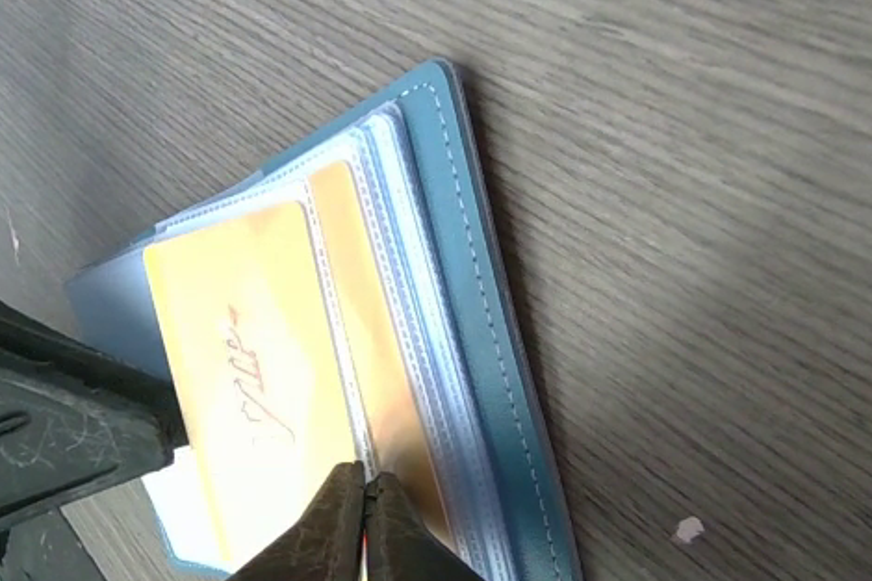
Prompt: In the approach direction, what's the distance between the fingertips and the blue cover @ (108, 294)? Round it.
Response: 7 centimetres more.

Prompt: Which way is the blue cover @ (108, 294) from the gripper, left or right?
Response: I'd say left.

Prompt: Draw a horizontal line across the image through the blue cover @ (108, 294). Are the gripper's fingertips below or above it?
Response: The gripper's fingertips appear below the blue cover @ (108, 294) in the image.

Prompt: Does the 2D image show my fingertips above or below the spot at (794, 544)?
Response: The fingertips appear above the spot at (794, 544) in the 2D image.

